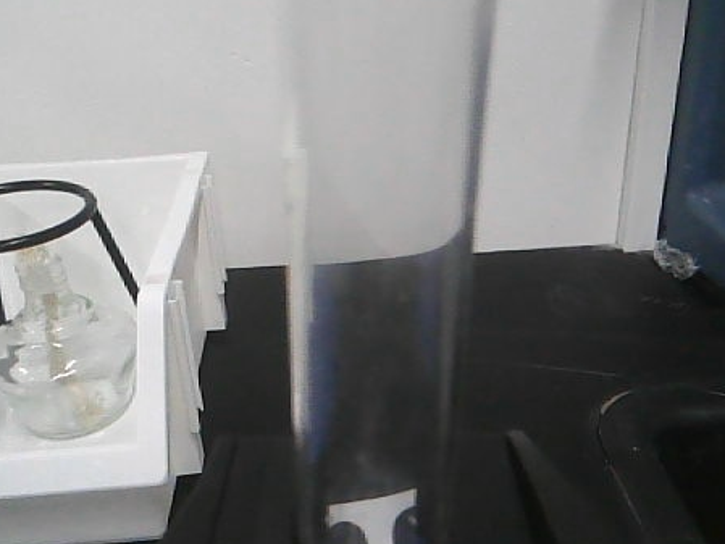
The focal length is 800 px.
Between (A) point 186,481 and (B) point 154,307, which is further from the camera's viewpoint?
(A) point 186,481

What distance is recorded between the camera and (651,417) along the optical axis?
0.424m

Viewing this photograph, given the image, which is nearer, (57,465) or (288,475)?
(288,475)

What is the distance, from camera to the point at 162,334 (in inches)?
12.64

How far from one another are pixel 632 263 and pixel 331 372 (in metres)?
0.531

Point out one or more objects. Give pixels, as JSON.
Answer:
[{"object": "clear test tube", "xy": [378, 207]}]

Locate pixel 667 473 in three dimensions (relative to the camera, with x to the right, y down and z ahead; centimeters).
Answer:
(14.8, 9.8, 38.8)

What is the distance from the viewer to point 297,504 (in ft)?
0.295

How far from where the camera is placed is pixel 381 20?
75 millimetres

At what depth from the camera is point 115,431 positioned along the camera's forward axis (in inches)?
16.50

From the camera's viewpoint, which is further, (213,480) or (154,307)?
(154,307)

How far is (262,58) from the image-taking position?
531 millimetres

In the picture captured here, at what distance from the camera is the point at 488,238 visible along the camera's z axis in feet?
1.959

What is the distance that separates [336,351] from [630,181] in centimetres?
53.8

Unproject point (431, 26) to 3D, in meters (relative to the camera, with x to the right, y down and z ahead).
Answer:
(0.007, -0.023, 0.075)

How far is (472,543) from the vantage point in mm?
85

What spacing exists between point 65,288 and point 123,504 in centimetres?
11.3

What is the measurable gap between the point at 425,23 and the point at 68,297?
1.169 ft
